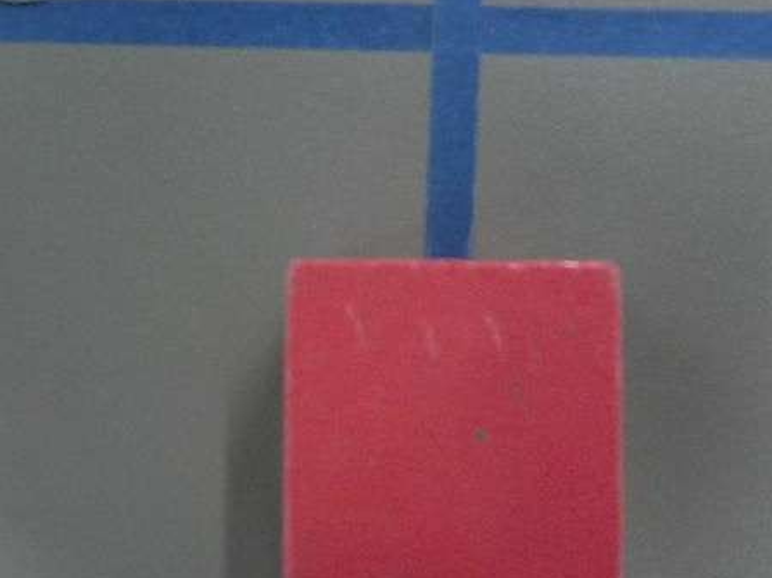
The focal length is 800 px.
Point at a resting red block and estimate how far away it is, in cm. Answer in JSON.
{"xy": [455, 385], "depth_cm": 11.9}
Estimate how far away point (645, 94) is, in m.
0.166
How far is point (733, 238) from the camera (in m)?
0.164
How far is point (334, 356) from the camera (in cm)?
12.0
